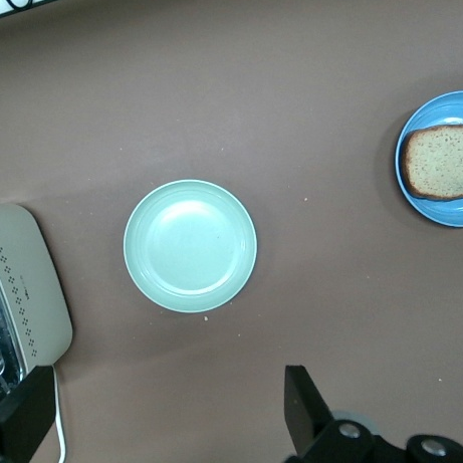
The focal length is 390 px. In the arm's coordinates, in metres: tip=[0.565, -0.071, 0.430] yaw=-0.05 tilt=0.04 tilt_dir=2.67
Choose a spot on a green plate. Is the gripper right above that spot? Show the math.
Green plate: at (189, 237)
Going straight down, the gripper lands at: (201, 247)
Error right in the image ≈ -0.019 m
Error up in the image ≈ 0.015 m
Image right, in the arm's axes = (cos(yaw), sin(yaw)) = (cos(-0.05), sin(-0.05)) = (0.999, -0.050)
Image up, in the arm's axes = (-sin(yaw), cos(yaw)) = (0.050, 0.999)
Move = error right × image right + error up × image up = -0.019 × (0.999, -0.050) + 0.015 × (0.050, 0.999) = (-0.018, 0.016) m
Goal = tip + move = (0.565, -0.071) + (-0.018, 0.016) = (0.547, -0.055) m
Length of the move = √((-0.018)² + 0.016²) = 0.024 m
Lined up (within 0.02 m)? 0.024 ≥ 0.02, so no
